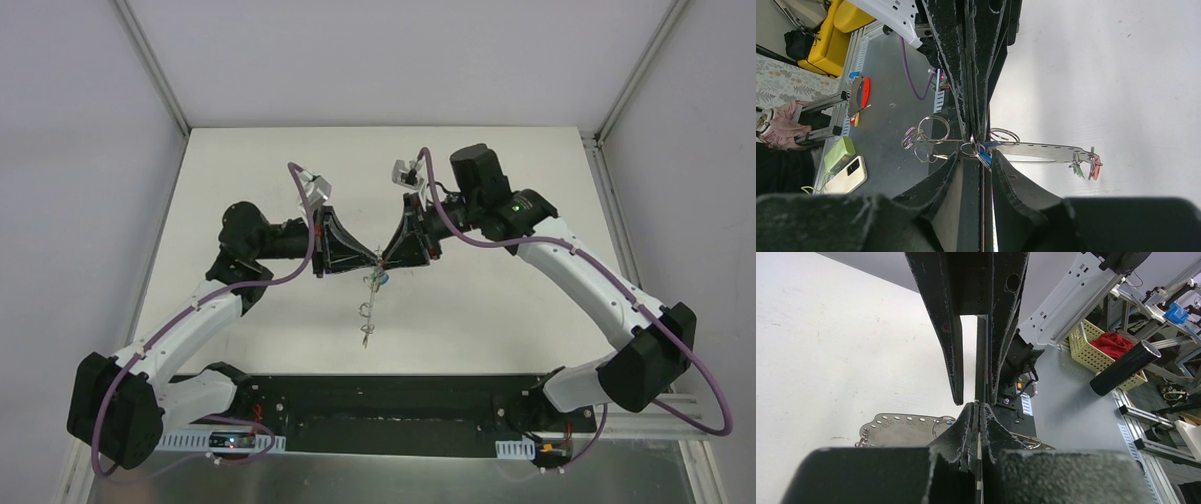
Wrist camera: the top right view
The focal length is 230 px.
what depth is the green tag at (1077, 169) at
Measure in inches. Tell me briefly.
About 13.9 inches.
Estimate how far from the lens the point at (952, 59) is. Measure in inches. Answer in a sentence.
That's 5.3 inches.
What distance is the phone at (851, 173) from the camera at in inches? Answer in a sentence.
The camera is 24.6 inches from the phone at (851, 173).
What's the depth to the point at (1080, 138) in inches? Answer in a sentence.
Its depth is about 15.1 inches.
How far does the point at (1111, 87) lie from the point of view of this shot in inches? Tell me briefly.
Roughly 15.1 inches from the viewpoint.
Is the point at (860, 78) in excess of 10 inches from the lens?
yes
